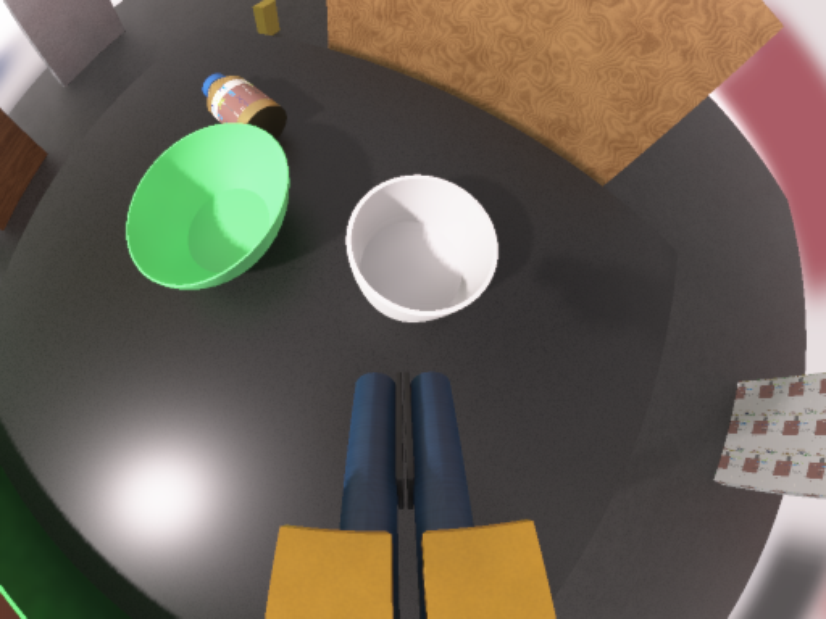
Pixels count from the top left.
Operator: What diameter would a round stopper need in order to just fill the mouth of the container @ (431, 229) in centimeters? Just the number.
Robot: 9.5
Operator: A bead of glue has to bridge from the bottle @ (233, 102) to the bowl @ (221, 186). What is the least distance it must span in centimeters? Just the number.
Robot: 1.5
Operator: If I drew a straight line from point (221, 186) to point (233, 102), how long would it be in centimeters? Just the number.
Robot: 8.1
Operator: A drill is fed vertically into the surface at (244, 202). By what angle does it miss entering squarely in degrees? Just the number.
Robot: 0
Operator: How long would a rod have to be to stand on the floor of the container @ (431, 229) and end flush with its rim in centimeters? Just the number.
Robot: 5.7
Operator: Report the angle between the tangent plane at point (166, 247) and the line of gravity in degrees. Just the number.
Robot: 32
